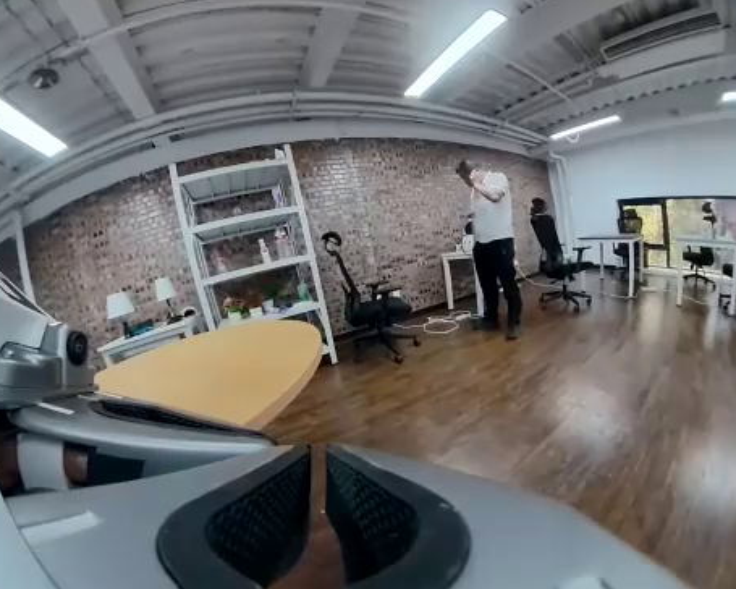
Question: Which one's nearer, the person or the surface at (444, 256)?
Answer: The person

